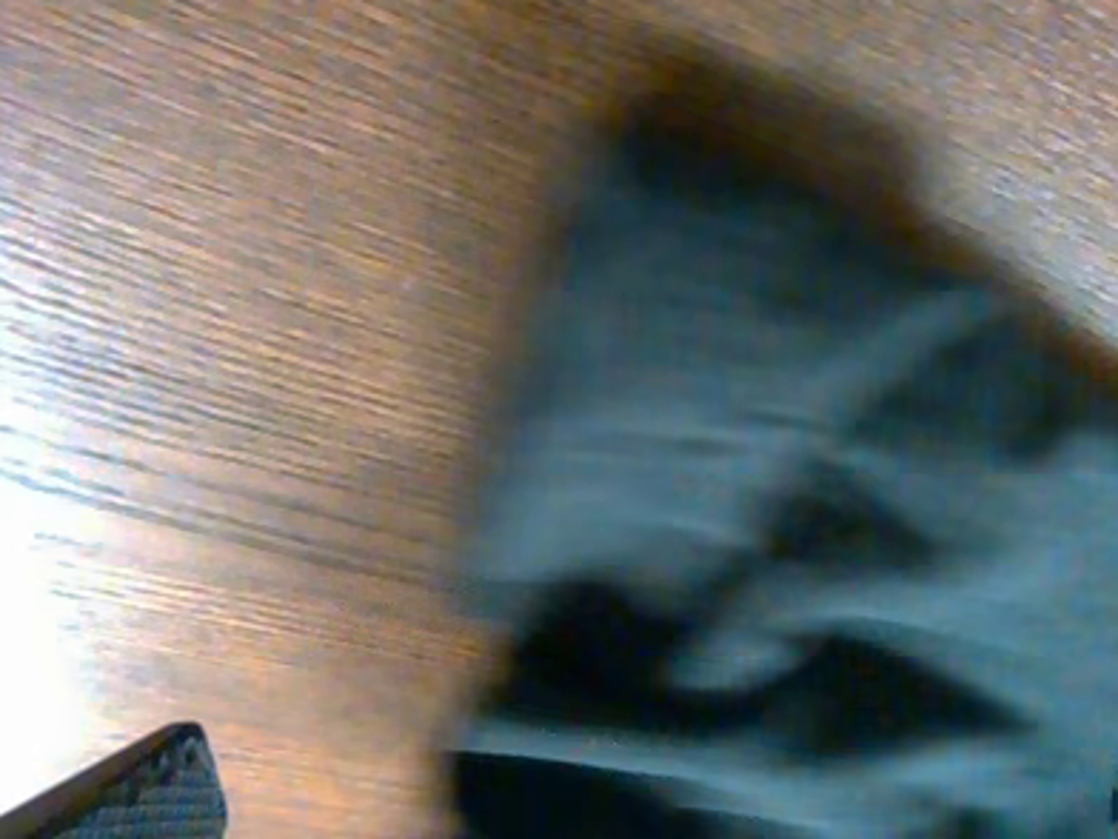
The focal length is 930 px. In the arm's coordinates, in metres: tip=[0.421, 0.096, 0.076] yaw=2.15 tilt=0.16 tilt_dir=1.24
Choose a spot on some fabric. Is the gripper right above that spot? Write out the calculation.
Fabric: pixel (859, 557)
Where the gripper would land: (625, 375)
Offset right in the picture ≈ 0.048 m
Offset up in the picture ≈ -0.046 m
Picture right, in the arm's axes = (cos(yaw), sin(yaw)) = (cos(2.15), sin(2.15)) = (-0.547, 0.837)
Picture up, in the arm's axes = (-sin(yaw), cos(yaw)) = (-0.837, -0.547)
Move = offset right × picture right + offset up × picture up = 0.048 × (-0.547, 0.837) + (-0.046) × (-0.837, -0.547) = (0.012, 0.065) m
Goal = tip + move = (0.421, 0.096) + (0.012, 0.065) = (0.433, 0.161) m
Distance to move = √(0.012² + 0.065²) = 0.066 m
Lined up (within 0.02 m)? 0.066 ≥ 0.02, so no
